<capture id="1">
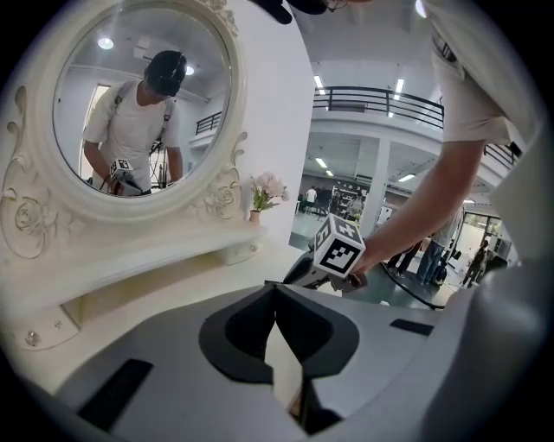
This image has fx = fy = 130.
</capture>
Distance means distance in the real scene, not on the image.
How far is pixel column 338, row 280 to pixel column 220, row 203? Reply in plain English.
The segment joining pixel column 338, row 280 and pixel column 220, row 203 has a length of 377 mm.
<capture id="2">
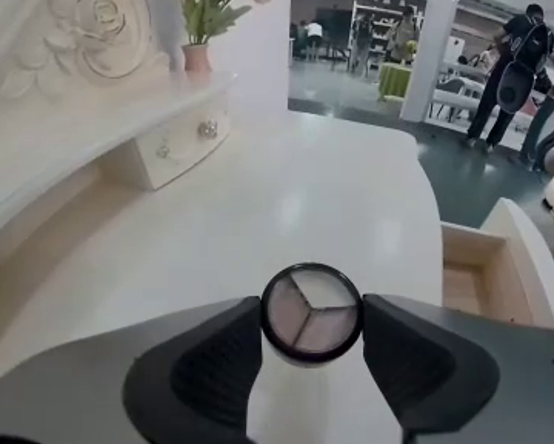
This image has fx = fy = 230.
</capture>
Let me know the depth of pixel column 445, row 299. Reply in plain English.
Pixel column 445, row 299 has a depth from the camera of 288 mm.
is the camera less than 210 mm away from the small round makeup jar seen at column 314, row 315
yes
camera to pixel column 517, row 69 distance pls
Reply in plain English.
The distance from the camera to pixel column 517, row 69 is 1040 mm.
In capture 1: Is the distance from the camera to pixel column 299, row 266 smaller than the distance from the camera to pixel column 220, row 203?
yes
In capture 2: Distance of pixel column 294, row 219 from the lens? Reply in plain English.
The camera sees pixel column 294, row 219 at a depth of 226 mm.
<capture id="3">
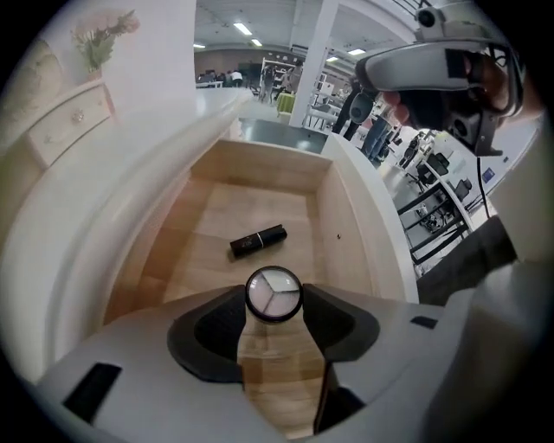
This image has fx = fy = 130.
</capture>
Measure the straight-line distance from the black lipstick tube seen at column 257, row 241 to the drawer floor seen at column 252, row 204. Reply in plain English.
A string stretched from the black lipstick tube seen at column 257, row 241 to the drawer floor seen at column 252, row 204 would measure 76 mm.
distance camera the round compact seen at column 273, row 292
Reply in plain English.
From the lens, the round compact seen at column 273, row 292 is about 95 mm away.
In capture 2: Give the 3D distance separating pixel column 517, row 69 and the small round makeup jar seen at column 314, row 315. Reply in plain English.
The direct distance between pixel column 517, row 69 and the small round makeup jar seen at column 314, row 315 works out to 2507 mm.
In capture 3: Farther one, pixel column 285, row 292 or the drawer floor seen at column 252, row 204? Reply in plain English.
Comparing how far pixel column 285, row 292 and the drawer floor seen at column 252, row 204 are from the camera, the farther is the drawer floor seen at column 252, row 204.
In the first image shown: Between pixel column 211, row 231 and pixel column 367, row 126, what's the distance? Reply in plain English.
The distance separating pixel column 211, row 231 and pixel column 367, row 126 is roughly 3142 mm.
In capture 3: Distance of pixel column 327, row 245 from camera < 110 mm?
no
